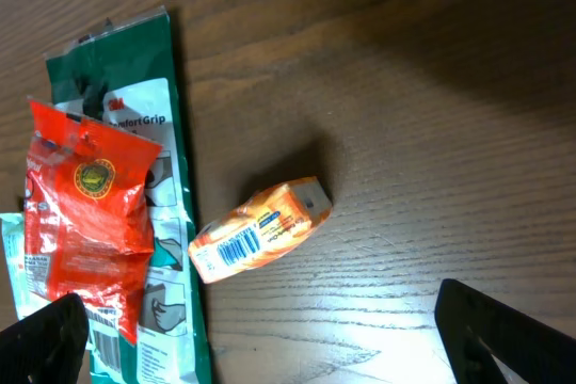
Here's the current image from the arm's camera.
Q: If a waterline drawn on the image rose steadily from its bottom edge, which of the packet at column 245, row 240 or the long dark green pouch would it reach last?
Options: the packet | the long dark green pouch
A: the long dark green pouch
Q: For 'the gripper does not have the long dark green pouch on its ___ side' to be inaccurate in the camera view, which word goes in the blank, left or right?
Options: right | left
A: left
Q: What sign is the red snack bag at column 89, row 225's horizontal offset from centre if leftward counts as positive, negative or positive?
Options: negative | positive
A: positive
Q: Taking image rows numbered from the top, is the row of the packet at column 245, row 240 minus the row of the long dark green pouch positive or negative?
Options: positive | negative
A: positive
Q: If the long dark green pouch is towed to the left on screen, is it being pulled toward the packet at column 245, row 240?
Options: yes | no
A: no
